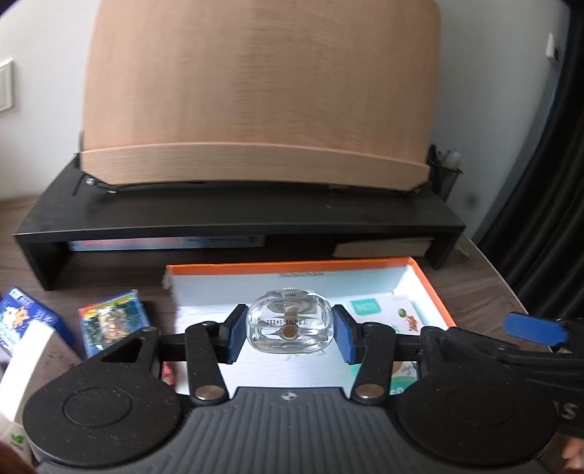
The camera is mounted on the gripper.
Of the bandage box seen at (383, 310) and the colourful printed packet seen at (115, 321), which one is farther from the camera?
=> The bandage box.
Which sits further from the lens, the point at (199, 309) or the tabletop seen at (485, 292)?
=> The tabletop seen at (485, 292).
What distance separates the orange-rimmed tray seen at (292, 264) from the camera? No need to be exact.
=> 22cm.
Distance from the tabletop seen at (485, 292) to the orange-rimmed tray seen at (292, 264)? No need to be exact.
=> 30cm.
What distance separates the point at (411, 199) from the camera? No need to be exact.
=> 30cm.
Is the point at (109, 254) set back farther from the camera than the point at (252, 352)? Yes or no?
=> Yes.
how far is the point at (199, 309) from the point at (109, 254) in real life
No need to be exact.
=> 13cm.
